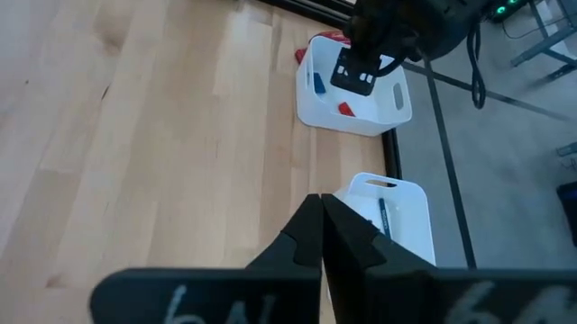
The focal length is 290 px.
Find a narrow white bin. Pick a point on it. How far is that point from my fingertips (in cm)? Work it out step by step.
Where the fingertips would meet: at (316, 210), depth ≈ 10.9 cm
Narrow white bin: at (381, 109), depth ≈ 58.7 cm
Ahead = object depth - fingertip depth = 58.7 - 10.9 = 47.8 cm
Right of the fingertips ≈ 17.8 cm
Down from the fingertips ≈ -12.3 cm
Distance = √(ahead² + right² + down²) = √(47.8² + 17.8² + (-12.3)²) = 52.5 cm
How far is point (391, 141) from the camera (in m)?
0.57
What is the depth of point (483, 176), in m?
2.01
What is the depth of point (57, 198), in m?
0.34
